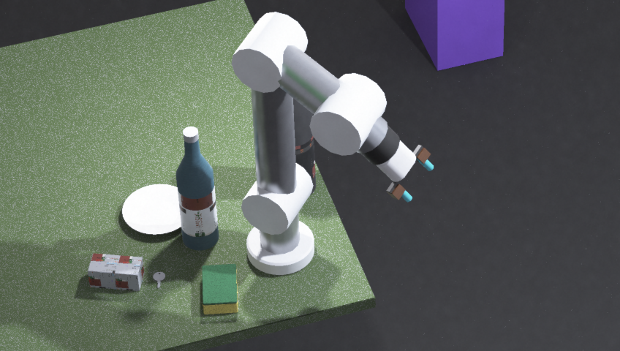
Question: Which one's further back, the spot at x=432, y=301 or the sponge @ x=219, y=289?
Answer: the spot at x=432, y=301

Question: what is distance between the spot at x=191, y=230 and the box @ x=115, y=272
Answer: about 0.18 m

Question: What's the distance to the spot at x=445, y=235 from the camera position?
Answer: about 5.84 m

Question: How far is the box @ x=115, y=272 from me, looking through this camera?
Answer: about 4.79 m

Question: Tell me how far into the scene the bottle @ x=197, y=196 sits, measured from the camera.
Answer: about 4.79 m

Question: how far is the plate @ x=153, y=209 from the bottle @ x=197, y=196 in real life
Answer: about 0.22 m

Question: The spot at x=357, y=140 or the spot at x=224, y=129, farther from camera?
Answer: the spot at x=224, y=129

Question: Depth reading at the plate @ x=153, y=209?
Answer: about 4.98 m

